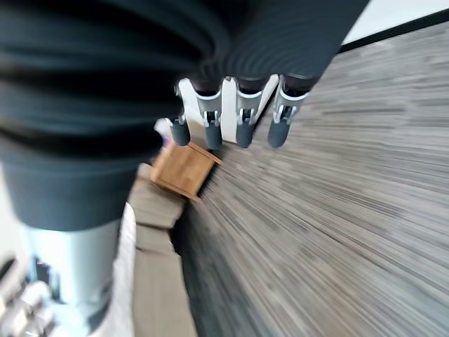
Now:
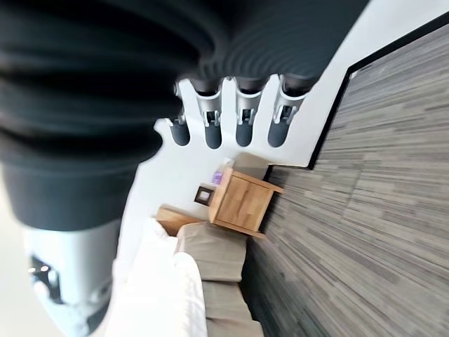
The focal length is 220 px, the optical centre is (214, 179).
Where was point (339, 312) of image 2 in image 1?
[239, 253]
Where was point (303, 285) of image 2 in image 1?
[220, 236]
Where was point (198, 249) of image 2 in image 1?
[137, 201]
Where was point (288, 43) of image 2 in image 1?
on the gripper
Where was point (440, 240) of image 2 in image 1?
[307, 203]
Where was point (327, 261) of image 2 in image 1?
[239, 218]
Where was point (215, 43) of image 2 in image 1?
on the gripper
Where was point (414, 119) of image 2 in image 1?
[317, 116]
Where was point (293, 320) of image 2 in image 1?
[209, 262]
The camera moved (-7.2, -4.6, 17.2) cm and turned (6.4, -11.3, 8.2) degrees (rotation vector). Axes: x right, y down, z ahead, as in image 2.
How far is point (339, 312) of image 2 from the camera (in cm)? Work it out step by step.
In image 1: (239, 253)
Lens distortion: small
With the camera's turn undone = (239, 253) rotated by (-6.4, 11.3, -8.2) degrees = (300, 278)
Shift in x = 300 - 339 = -39 px
Pixels from centre = 300 - 214 = 86 px
Depth = (focal length * move right - pixels from centre * move ahead) / shift = (220 * (-7.2) - 86 * 17.2) / (-39) = (-1584 - 1479.2) / (-39) = -3063.2 / (-39) = 78.5 cm
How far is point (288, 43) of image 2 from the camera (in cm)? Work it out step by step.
In image 1: it moves with the camera, so can't triangulate
Depth: about 7.1 cm
